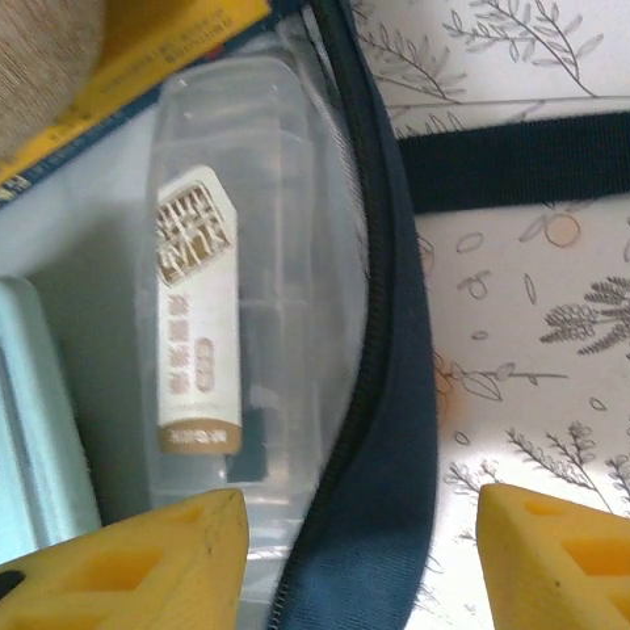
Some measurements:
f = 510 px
Looking through the camera, the yellow book at (130, 67) is about 5in away.
In its own frame, the gripper should go toward the yellow book at (130, 67) by 2in left and 3in up.
